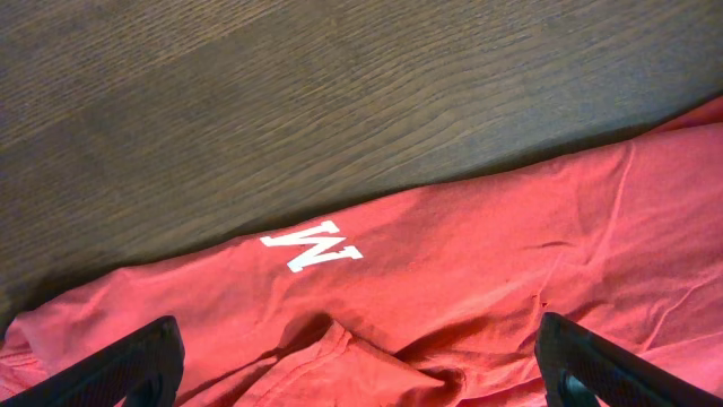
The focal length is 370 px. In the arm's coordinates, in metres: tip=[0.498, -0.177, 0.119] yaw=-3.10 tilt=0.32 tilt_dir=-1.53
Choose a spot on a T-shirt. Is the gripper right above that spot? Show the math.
T-shirt: at (369, 306)
Going straight down, the gripper lands at: (360, 237)
Error right in the image ≈ 0.005 m
Error up in the image ≈ -0.039 m
Image right, in the arm's axes = (cos(yaw), sin(yaw)) = (cos(-3.10), sin(-3.10)) = (-0.999, -0.042)
Image up, in the arm's axes = (-sin(yaw), cos(yaw)) = (0.042, -0.999)
Move = error right * image right + error up * image up = 0.005 * (-0.999, -0.042) + (-0.039) * (0.042, -0.999) = (-0.007, 0.039) m
Goal = tip + move = (0.498, -0.177) + (-0.007, 0.039) = (0.491, -0.138) m
Distance to move = sqrt((-0.007)^2 + 0.039^2) = 0.040 m
Lined up (within 0.02 m)? 0.040 >= 0.02, so no
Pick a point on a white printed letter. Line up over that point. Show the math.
White printed letter: at (312, 256)
Going straight down, the gripper lands at: (360, 237)
Error right in the image ≈ -0.027 m
Error up in the image ≈ -0.011 m
Image right, in the arm's axes = (cos(yaw), sin(yaw)) = (cos(-3.10), sin(-3.10)) = (-0.999, -0.042)
Image up, in the arm's axes = (-sin(yaw), cos(yaw)) = (0.042, -0.999)
Move = error right * image right + error up * image up = -0.027 * (-0.999, -0.042) + (-0.011) * (0.042, -0.999) = (0.027, 0.012) m
Goal = tip + move = (0.498, -0.177) + (0.027, 0.012) = (0.525, -0.165) m
Distance to move = sqrt(0.027^2 + 0.012^2) = 0.030 m
Already lined up (within 0.02 m)? 0.030 >= 0.02, so no
